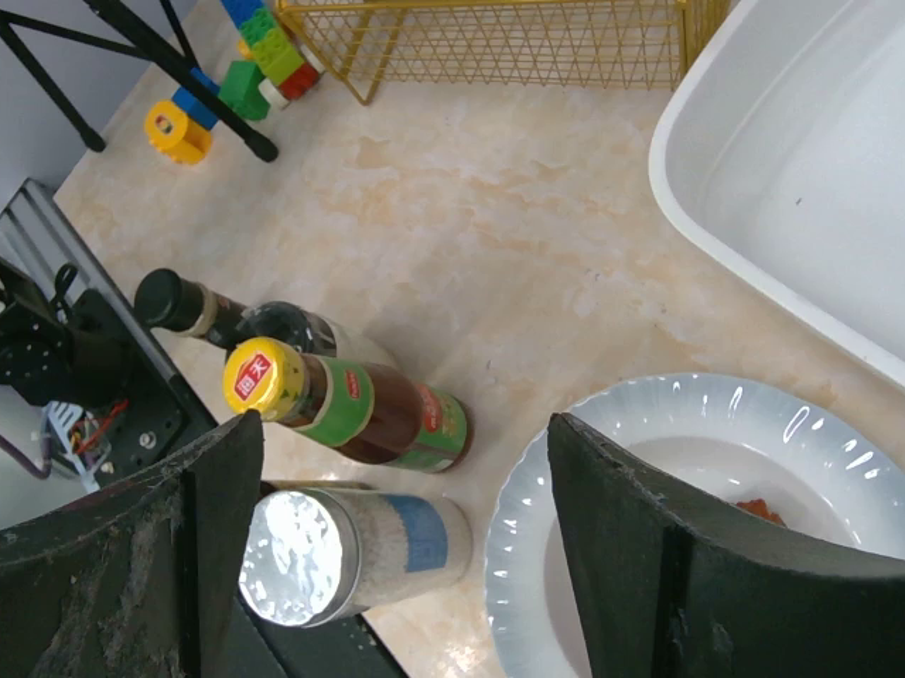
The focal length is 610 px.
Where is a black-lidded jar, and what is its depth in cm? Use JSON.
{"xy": [180, 307], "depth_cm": 39.6}
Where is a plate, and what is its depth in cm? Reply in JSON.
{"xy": [726, 431], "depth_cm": 30.6}
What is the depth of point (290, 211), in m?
0.51
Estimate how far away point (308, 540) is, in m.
0.26
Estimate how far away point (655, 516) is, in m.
0.09
